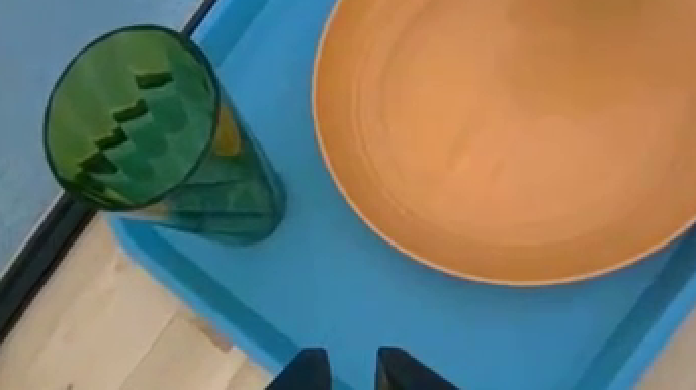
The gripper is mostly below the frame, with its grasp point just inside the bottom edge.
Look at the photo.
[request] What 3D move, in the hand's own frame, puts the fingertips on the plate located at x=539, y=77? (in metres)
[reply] Right: 0.142 metres / up: 0.029 metres / forward: 0.317 metres
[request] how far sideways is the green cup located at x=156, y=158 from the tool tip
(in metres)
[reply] Left: 0.084 metres
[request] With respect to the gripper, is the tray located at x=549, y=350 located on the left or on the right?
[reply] Right
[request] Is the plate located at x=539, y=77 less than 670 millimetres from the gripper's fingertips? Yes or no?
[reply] Yes
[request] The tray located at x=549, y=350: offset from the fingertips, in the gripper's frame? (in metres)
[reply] Right: 0.141 metres / down: 0.119 metres / forward: 0.243 metres
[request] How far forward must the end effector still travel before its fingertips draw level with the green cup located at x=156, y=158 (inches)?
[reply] 10.5 inches
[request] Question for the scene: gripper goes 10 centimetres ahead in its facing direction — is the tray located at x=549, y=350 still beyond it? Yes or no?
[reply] Yes
